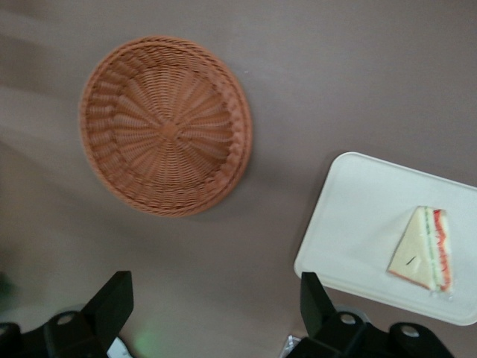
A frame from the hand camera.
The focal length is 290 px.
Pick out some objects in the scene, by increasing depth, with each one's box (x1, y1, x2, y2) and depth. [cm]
brown wicker basket: [80, 37, 252, 216]; 51.4 cm
white plastic tray: [294, 152, 477, 325]; 52.8 cm

